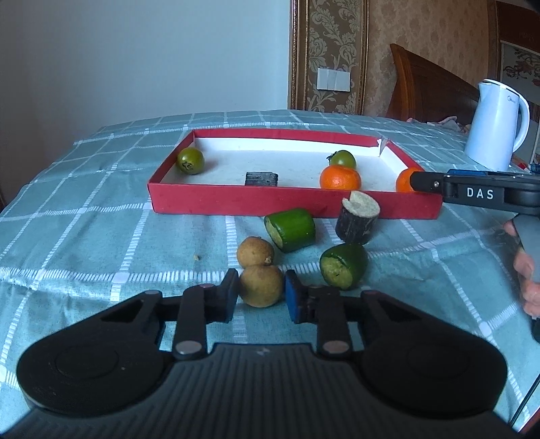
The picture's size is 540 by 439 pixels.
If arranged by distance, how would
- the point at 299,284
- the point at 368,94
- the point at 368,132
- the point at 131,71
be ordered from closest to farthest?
the point at 299,284
the point at 368,132
the point at 131,71
the point at 368,94

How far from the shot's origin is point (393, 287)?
164mm

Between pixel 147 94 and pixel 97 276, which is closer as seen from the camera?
pixel 97 276

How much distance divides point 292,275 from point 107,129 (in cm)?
68.5

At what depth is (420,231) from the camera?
22.4cm

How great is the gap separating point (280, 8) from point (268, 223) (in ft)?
3.065

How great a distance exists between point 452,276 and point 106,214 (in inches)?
13.66

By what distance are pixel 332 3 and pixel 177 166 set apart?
0.968 meters

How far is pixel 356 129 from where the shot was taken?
1.805 feet

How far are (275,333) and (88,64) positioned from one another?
3.066 ft

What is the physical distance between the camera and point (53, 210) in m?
0.238

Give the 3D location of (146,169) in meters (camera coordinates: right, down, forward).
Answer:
(-0.167, -0.065, 0.333)

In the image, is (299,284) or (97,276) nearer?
(299,284)

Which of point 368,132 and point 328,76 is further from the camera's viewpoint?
point 328,76

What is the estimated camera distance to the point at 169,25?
630 millimetres

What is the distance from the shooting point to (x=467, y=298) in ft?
0.483

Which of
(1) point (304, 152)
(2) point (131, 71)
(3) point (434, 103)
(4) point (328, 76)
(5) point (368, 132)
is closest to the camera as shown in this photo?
(1) point (304, 152)

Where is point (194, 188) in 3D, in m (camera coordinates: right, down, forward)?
(-0.061, -0.022, 0.218)

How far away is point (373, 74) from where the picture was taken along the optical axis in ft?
3.363

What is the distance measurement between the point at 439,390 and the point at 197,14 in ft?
3.229

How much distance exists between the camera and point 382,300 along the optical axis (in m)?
0.084

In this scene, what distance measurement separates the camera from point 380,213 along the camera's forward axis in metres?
0.235

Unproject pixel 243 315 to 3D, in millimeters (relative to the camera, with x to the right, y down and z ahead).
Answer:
(-12, 63, 147)
